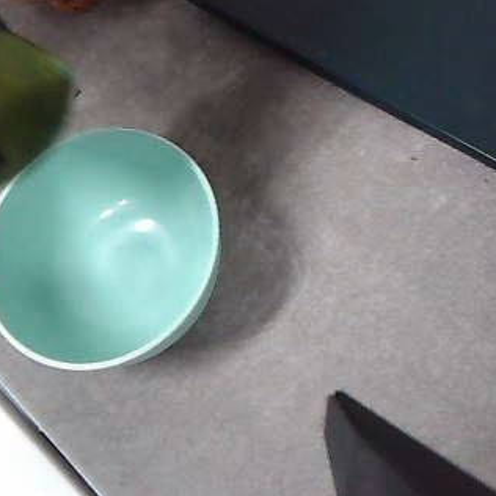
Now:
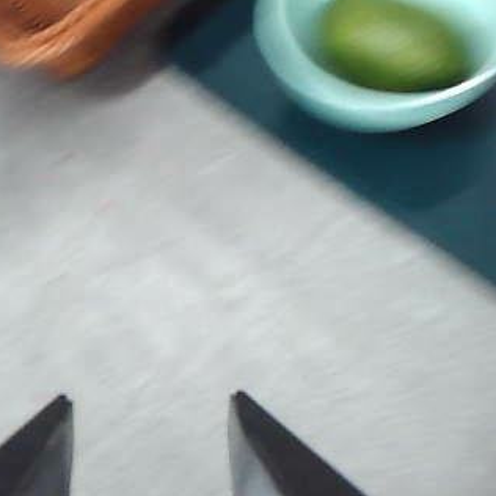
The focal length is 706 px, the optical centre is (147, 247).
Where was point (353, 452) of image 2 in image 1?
[365, 344]
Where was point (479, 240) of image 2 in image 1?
[482, 127]
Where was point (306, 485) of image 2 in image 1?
on the gripper
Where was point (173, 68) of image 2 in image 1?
out of view
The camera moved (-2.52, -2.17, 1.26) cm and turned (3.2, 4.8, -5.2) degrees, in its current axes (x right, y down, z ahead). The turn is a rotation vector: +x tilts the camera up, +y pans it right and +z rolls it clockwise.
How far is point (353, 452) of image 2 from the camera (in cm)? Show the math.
Same point in image 1: (365, 344)
Lens distortion: small
Without the rotation = (365, 344) rotated by (-3.2, -4.8, 5.2) degrees = (292, 399)
Disparity in x = 292 − 353 = -61 px
Pixels from centre = 292 − 147 = 145 px
Depth = (focal length × move right − pixels from centre × move ahead) ÷ disparity = (706 × (-2.52) − 145 × 1.26) ÷ (-61) = (-1779.12 − 182.7) ÷ (-61) = -1961.82 ÷ (-61) = 32.2 cm
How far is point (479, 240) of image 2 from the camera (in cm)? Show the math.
Same point in image 1: (482, 127)
Lens distortion: small
Without the rotation = (482, 127) rotated by (-3.2, -4.8, 5.2) degrees = (418, 198)
Disparity in x = 418 − 479 = -61 px
Pixels from centre = 418 − 147 = 271 px
Depth = (focal length × move right − pixels from centre × move ahead) ÷ disparity = (706 × (-2.52) − 271 × 1.26) ÷ (-61) = (-1779.12 − 341.46) ÷ (-61) = -2120.58 ÷ (-61) = 34.8 cm
